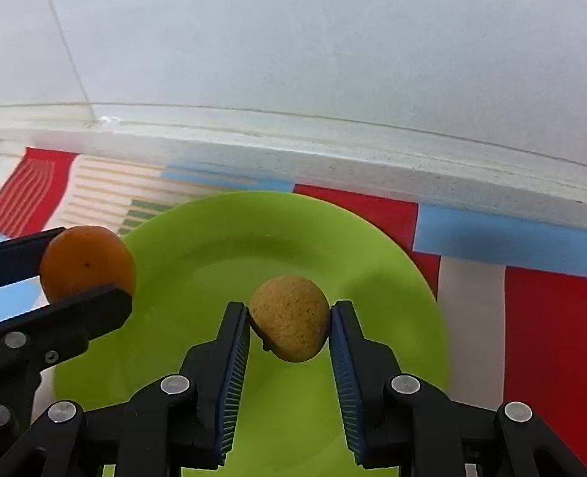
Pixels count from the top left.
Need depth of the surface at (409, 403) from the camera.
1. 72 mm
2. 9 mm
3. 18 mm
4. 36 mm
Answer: 1
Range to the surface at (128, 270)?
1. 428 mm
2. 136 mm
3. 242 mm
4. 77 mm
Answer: 2
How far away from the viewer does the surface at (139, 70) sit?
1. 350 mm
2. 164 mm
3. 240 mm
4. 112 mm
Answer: 3
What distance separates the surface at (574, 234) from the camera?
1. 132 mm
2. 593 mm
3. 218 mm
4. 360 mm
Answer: 3
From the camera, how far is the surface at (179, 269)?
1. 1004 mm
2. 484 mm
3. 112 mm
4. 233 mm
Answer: 4
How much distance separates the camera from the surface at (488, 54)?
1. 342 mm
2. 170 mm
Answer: 2
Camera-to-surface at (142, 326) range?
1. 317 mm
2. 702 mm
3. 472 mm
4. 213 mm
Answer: 4
